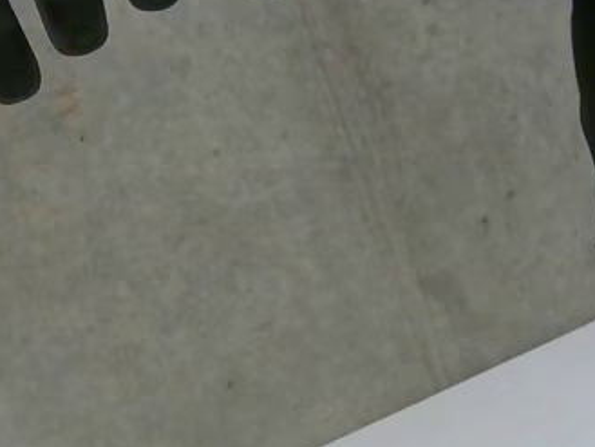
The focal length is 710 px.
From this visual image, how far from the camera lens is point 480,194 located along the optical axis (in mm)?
744

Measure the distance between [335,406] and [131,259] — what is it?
257 mm

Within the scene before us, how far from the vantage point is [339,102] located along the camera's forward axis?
70.4 cm

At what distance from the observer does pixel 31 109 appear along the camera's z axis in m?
0.646

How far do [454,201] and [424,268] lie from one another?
0.076 metres

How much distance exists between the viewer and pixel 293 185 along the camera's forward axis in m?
0.702

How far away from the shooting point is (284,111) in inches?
27.30

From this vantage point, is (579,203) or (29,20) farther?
(579,203)

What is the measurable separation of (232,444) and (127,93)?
0.360 m

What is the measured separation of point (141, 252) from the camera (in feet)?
2.218

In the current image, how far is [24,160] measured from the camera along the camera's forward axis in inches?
25.50

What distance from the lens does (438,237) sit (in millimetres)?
738

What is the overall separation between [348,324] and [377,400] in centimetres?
8.9

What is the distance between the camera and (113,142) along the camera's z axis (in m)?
0.662

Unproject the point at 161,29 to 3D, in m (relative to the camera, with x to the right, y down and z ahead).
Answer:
(-0.126, -0.178, 0.663)

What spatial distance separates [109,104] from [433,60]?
320 millimetres

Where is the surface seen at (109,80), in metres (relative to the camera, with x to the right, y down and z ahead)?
(-0.173, -0.131, 0.657)

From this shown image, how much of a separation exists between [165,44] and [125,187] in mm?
138

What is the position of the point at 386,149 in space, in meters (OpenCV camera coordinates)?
(0.089, -0.074, 0.719)
